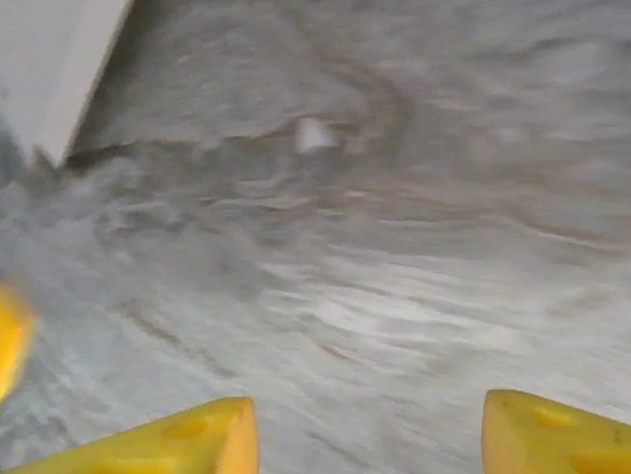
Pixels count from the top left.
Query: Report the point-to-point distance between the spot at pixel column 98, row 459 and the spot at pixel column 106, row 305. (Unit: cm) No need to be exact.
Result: 41 centimeters
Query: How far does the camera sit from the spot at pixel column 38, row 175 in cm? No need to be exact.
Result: 49 centimeters
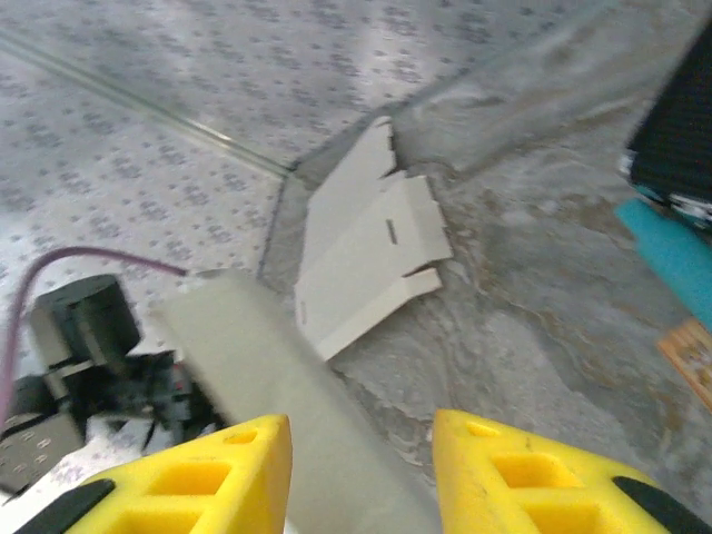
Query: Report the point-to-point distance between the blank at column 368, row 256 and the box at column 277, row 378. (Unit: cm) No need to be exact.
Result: 42 centimeters
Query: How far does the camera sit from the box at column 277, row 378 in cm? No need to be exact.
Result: 12 centimeters
